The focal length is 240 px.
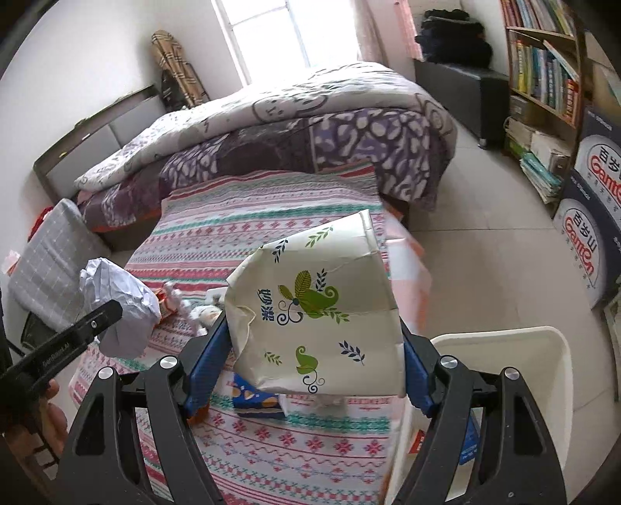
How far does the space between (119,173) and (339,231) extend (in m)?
1.239

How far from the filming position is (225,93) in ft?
7.180

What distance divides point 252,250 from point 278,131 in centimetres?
32.5

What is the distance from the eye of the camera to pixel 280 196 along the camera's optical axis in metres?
0.466

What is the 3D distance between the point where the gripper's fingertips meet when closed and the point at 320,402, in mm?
132

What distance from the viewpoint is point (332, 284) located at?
0.097m

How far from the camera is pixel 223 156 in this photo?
0.574 meters

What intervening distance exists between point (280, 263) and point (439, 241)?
0.652m

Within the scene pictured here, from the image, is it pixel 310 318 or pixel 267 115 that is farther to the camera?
pixel 267 115

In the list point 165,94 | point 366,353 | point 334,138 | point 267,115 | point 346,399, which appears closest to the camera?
point 366,353

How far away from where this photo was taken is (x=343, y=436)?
18.0cm

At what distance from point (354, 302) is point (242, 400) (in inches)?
7.79

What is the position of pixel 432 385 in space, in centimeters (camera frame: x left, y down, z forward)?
(-4.2, 4.5, 6.5)

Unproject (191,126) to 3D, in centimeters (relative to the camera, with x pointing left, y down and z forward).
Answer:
(40.1, -42.8, 65.2)

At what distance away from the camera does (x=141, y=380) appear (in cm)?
6.2

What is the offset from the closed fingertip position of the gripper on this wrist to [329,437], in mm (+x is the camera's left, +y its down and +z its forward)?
(-18, 142, 54)

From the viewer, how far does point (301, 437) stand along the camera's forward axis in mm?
188

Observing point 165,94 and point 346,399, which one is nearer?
point 346,399

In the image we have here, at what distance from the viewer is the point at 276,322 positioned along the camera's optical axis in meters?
0.103

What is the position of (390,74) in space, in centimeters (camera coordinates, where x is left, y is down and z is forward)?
(-31.0, -69.6, 69.5)

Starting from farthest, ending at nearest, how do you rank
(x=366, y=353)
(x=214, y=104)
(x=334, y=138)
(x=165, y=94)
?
1. (x=165, y=94)
2. (x=214, y=104)
3. (x=334, y=138)
4. (x=366, y=353)

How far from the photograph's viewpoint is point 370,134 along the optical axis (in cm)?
46.1

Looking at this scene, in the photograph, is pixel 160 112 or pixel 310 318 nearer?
pixel 310 318

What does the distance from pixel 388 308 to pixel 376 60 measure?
8.022ft

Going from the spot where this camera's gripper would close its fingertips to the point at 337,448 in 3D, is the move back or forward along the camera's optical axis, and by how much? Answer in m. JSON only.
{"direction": "forward", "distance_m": 0.043}

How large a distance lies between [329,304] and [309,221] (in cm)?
30.7

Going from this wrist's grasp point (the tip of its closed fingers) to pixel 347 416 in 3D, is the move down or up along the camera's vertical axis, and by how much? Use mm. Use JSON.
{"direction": "down", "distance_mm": 122}
